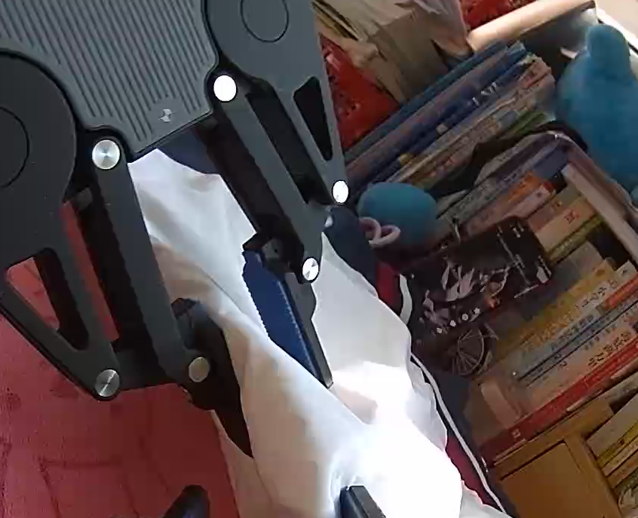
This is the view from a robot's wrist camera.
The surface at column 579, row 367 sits 47.3 centimetres from the camera.
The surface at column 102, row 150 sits 8.8 centimetres from the camera.
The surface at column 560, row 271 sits 50.4 centimetres from the camera.
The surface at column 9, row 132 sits 7.4 centimetres from the camera.
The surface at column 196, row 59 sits 9.7 centimetres from the camera.
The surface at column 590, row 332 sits 47.8 centimetres from the camera.
